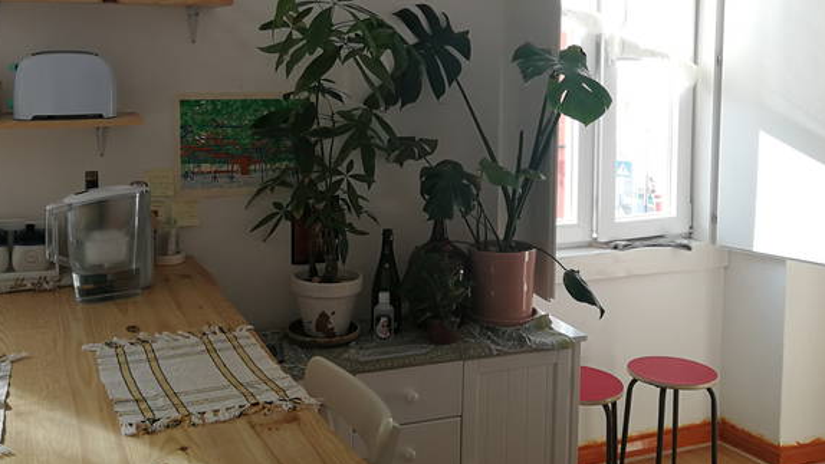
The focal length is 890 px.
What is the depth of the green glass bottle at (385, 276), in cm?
243.4
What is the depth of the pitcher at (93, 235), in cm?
198.6
